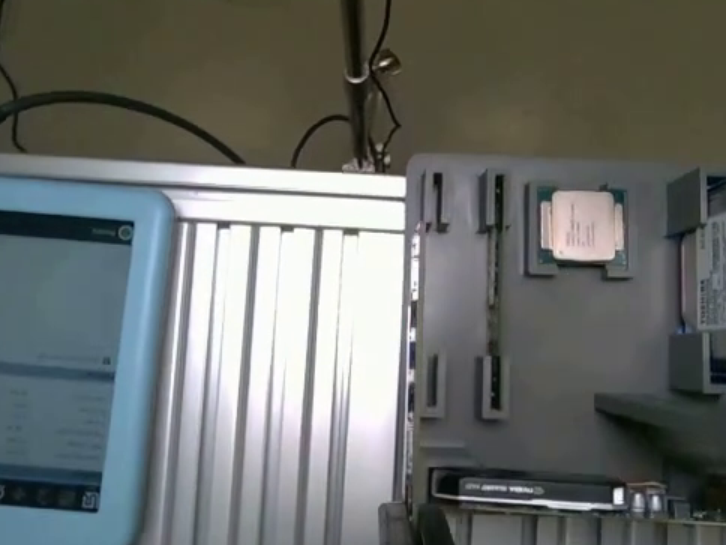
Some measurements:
Between the surface at 171,440 and the surface at 527,275, the distance is 23.7 cm.
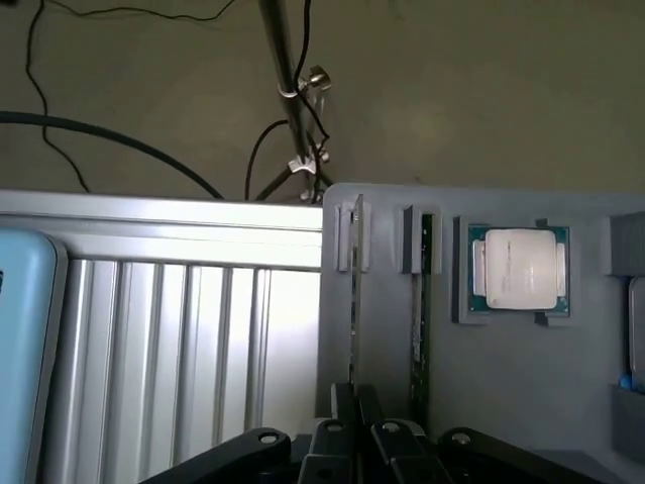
Between the surface at 158,205 and the surface at 559,127, the distance is 121.0 cm.
